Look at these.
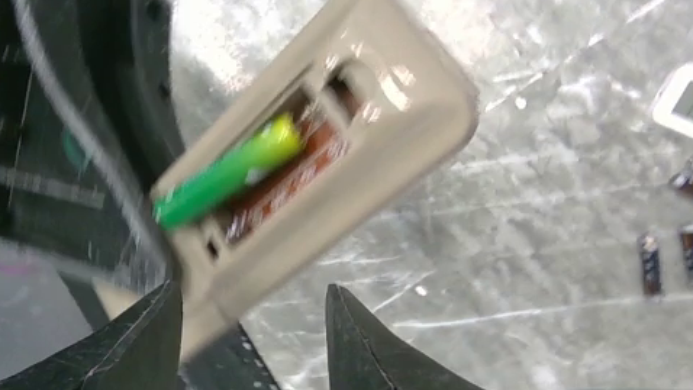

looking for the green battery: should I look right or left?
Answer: left
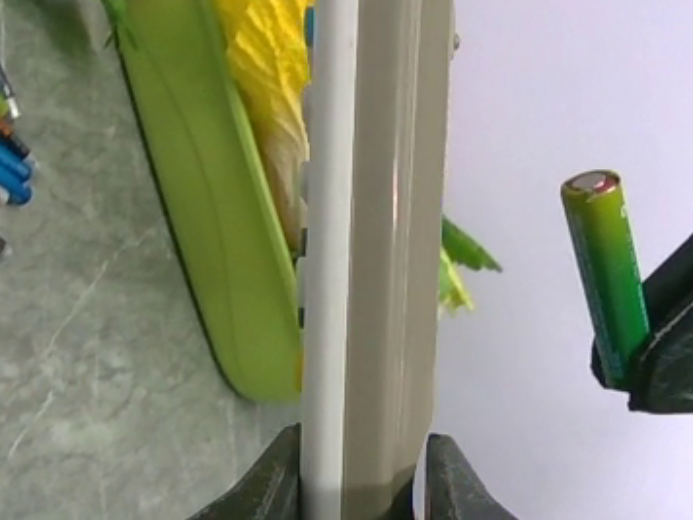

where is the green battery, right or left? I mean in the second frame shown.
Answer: right
